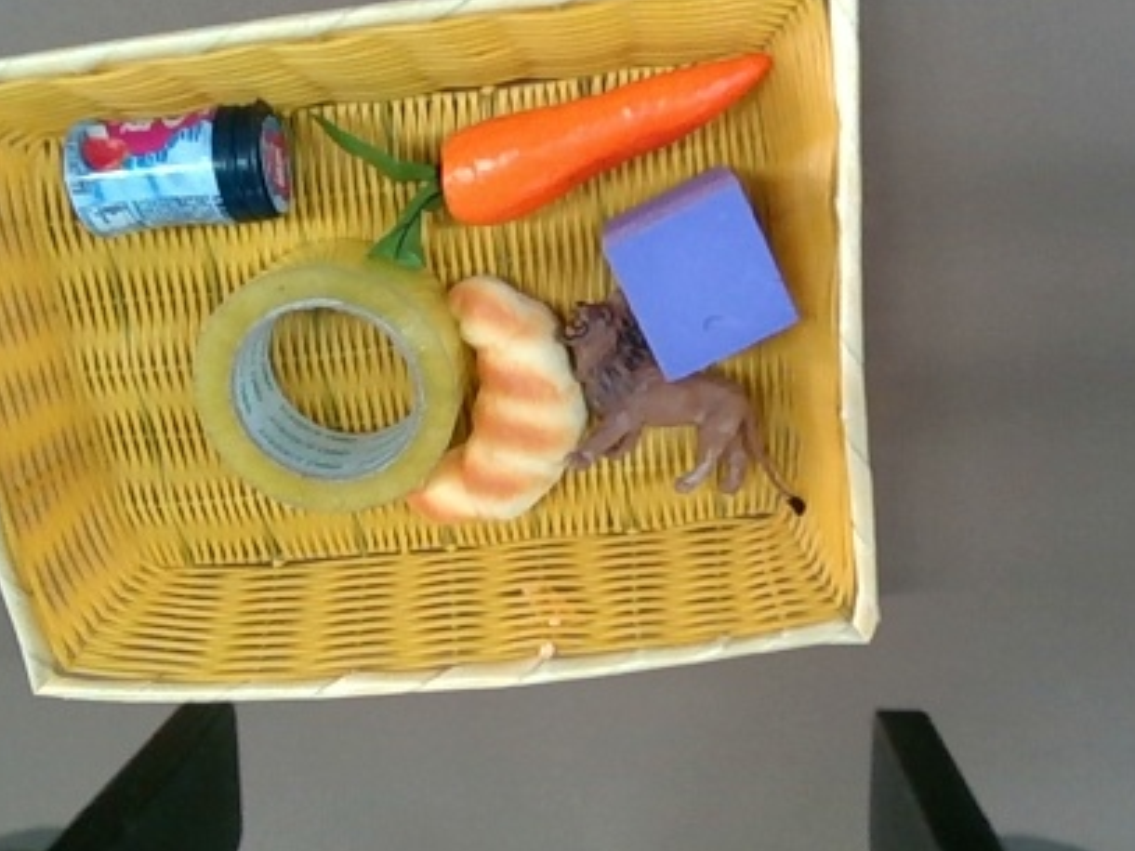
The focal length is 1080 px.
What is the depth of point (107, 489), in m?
0.520
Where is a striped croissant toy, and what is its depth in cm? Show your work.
Location: (528, 419)
Edges: (485, 521), (529, 299)
Span in the image = √((529 - 485)² + (521 - 299)²) = 226 px
Real span ≈ 10.3 cm
Distance from the camera = focal length · real span / span in the image = 1080 · 10.3 / 226 = 49.2 cm
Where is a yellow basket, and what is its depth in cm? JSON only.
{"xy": [157, 581], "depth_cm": 53.1}
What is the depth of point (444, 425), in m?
0.459
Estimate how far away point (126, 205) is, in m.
0.430
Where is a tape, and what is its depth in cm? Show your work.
Location: (299, 461)
Edges: (210, 434), (459, 334)
Span in the image = √((459 - 210)² + (434 - 334)²) = 268 px
Real span ≈ 11.5 cm
Distance from the camera = focal length · real span / span in the image = 1080 · 11.5 / 268 = 46.3 cm
